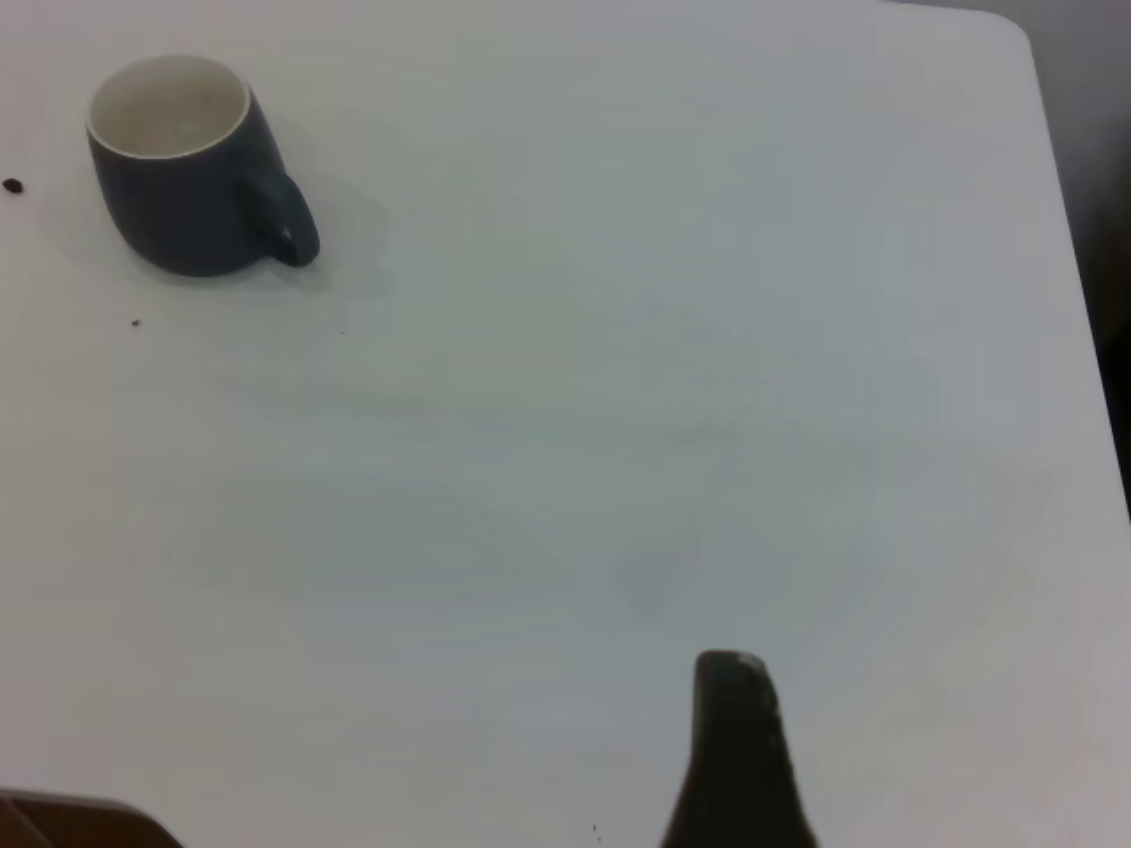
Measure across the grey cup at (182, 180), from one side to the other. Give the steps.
Actual size ≈ 9.3 cm
Edges: (112, 214), (273, 138)
Size in the image = √((273 − 112)² + (214 − 138)²) = 178 px
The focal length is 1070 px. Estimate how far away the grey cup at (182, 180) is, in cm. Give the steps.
Depth = focal length × actual size ÷ size in the image = 1070 × 9.3 ÷ 178 = 55.9 cm
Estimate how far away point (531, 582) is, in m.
0.510
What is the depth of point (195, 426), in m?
0.550
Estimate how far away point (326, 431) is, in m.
0.551
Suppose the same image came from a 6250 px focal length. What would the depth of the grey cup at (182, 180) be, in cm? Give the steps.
Depth = focal length × actual size ÷ size in the image = 6250 × 9.3 ÷ 178 = 326.5 cm
